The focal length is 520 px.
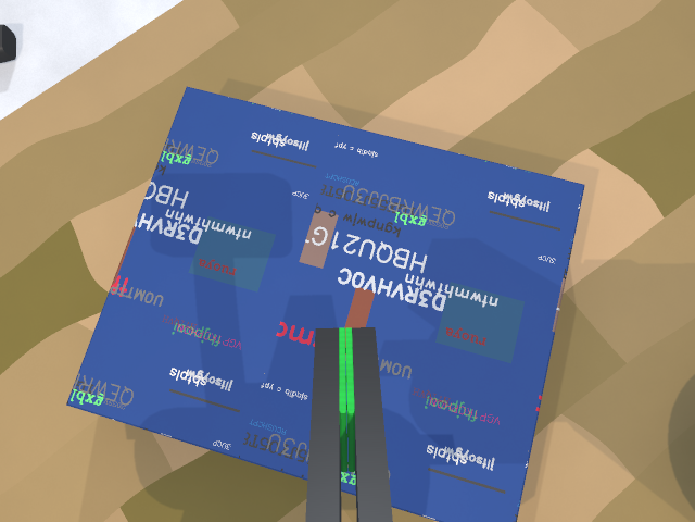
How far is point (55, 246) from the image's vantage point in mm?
263

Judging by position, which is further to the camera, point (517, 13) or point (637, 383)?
point (517, 13)

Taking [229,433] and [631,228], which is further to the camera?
[631,228]

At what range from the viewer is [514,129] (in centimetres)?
26.8

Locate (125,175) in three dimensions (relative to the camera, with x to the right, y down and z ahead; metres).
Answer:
(-0.115, -0.044, 0.270)

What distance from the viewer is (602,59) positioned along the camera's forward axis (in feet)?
0.900

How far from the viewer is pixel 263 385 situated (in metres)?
0.216

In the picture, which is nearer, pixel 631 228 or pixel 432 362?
pixel 432 362

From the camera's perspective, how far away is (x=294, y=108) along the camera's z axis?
275mm

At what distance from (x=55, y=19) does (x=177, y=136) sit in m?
0.128

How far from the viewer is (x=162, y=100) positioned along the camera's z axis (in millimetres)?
278

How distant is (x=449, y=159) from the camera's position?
23.4cm

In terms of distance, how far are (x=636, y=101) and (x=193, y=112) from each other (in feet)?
0.733

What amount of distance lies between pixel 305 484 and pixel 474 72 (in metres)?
0.222

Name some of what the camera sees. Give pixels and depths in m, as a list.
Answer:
- box (337, 252): 0.227 m

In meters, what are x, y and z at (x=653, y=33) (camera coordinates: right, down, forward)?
(0.163, -0.121, 0.277)

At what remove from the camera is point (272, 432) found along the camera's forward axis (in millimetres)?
212

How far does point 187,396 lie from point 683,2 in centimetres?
32.1
